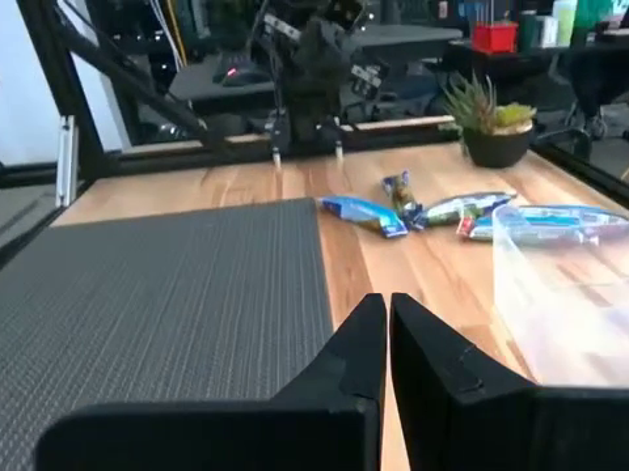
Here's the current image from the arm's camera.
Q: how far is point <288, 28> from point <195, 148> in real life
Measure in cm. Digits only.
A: 32.8
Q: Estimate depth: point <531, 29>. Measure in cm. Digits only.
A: 227.8
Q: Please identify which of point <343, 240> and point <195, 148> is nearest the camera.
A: point <343, 240>
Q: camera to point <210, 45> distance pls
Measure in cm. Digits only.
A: 344.7
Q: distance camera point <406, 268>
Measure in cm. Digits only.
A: 41.2
